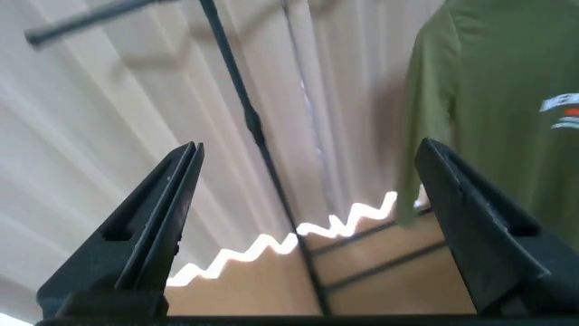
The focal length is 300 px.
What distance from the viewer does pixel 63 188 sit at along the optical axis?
35.46 inches

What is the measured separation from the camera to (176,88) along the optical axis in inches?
30.49

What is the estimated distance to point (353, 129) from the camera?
1.01 meters

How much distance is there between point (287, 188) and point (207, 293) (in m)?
0.61

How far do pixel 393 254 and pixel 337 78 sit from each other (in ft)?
2.52

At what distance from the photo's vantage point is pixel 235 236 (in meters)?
1.25

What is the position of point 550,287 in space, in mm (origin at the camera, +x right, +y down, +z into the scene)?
(75, 36, 83)

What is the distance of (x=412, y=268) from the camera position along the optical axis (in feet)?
3.79

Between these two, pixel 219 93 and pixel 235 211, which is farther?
pixel 235 211

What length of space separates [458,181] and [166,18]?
0.73 metres

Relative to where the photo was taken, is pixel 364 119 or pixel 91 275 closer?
pixel 91 275

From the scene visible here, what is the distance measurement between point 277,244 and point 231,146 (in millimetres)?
620

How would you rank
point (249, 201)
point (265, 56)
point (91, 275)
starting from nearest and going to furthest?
point (91, 275) → point (265, 56) → point (249, 201)

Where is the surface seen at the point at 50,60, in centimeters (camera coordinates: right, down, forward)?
(-51.9, -22.1, 65.5)

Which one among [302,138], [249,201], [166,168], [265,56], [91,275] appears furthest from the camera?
[249,201]

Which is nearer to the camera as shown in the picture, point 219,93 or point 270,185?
point 219,93

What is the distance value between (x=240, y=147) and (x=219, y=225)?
431 millimetres

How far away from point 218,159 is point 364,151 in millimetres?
521

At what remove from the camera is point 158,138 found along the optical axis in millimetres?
840

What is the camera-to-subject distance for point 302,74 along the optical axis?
78.1 cm

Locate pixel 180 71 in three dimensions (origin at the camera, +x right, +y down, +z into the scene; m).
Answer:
(-0.269, -0.229, 0.761)

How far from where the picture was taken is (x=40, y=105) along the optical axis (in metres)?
0.70

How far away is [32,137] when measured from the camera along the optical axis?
76.4cm
